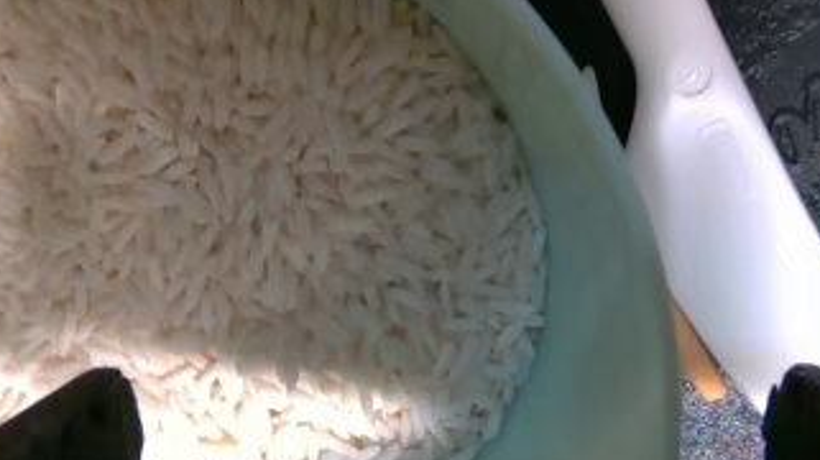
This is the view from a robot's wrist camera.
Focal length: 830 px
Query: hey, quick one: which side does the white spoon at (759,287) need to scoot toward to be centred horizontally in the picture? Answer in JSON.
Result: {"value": "left"}
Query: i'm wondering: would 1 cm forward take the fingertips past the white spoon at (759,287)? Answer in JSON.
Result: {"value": false}
